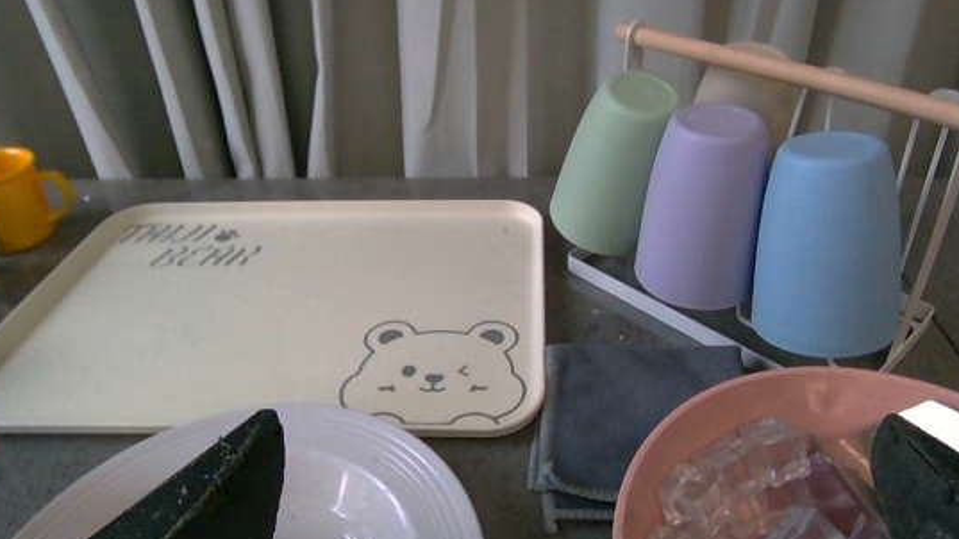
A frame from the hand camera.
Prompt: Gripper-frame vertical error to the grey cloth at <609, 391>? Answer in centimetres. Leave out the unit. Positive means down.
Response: 20.5

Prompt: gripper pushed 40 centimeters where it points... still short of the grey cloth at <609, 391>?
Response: no

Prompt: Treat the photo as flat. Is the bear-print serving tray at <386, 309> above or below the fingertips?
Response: above

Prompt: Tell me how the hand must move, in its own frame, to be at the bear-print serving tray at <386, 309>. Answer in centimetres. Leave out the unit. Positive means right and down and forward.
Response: -10.6, 21.1, 35.8

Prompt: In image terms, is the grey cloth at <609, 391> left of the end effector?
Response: no

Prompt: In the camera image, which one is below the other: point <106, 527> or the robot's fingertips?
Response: point <106, 527>

